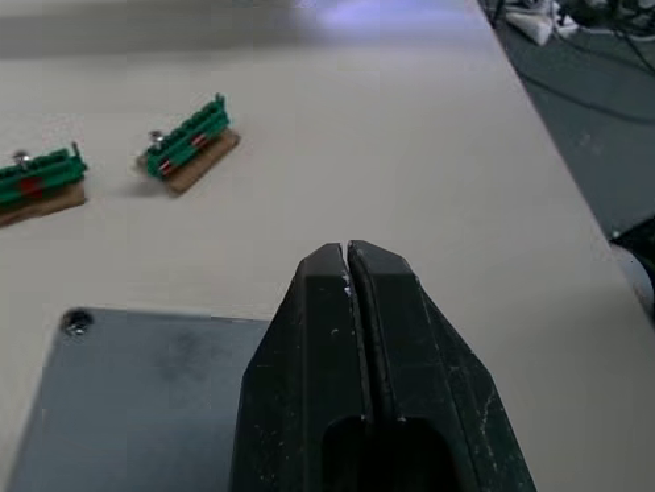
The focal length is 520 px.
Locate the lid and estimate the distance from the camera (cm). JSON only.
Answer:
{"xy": [139, 431], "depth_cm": 11.8}

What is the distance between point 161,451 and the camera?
0.117 metres

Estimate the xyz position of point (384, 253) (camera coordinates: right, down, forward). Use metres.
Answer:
(0.009, 0.001, 0.084)

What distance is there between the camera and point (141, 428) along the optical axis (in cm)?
11.9

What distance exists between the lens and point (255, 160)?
245 mm

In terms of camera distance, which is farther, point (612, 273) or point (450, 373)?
point (612, 273)

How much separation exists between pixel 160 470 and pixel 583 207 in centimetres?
22.6

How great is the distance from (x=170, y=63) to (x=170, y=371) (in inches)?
7.87

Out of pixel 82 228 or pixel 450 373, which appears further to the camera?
pixel 82 228

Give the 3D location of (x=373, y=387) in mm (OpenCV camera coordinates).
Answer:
(6, 17, 65)

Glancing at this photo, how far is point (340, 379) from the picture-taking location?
6.4 cm

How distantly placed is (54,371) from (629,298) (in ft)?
0.732

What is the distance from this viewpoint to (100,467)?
0.371 ft

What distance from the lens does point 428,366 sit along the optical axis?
66 millimetres

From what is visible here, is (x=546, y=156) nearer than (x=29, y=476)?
No

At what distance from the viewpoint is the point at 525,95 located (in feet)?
0.996

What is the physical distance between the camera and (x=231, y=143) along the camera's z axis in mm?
245

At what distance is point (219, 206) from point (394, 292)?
0.165 meters
